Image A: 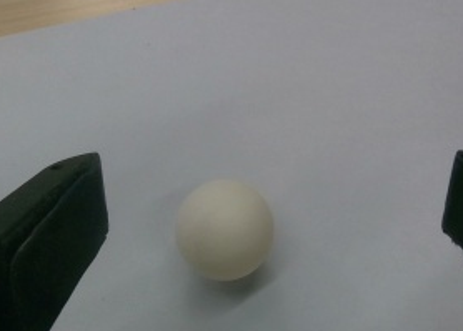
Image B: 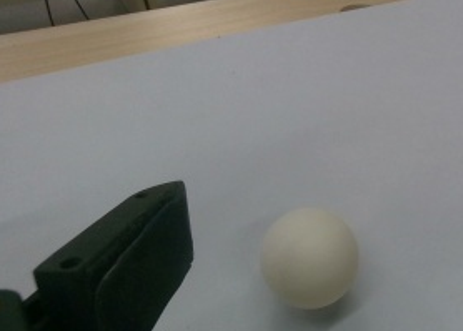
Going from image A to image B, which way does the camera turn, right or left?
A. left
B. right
A
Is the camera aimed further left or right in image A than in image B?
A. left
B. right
B
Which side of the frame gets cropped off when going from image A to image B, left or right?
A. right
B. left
A
